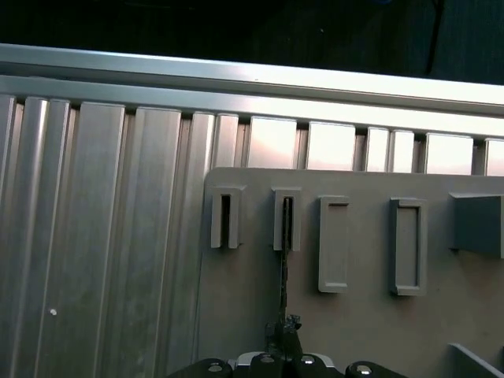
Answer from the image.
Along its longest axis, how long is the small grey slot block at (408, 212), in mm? My estimate is 59 millimetres.
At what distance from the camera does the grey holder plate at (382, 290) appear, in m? Estimated at 0.194 metres.
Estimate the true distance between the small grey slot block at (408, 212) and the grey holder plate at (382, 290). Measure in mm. About 52 millimetres.
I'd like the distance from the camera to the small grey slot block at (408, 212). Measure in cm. It's 19.1 centimetres away.
